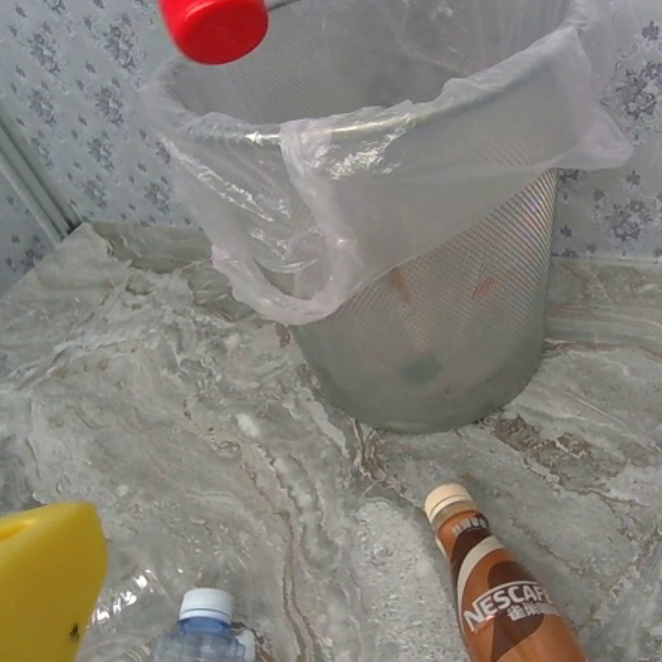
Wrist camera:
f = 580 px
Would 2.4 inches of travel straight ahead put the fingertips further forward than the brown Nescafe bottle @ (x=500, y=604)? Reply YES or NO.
NO
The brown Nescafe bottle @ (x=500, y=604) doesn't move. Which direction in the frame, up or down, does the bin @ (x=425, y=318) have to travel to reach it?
down
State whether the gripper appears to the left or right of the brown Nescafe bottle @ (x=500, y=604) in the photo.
left
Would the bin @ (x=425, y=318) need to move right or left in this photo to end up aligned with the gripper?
left
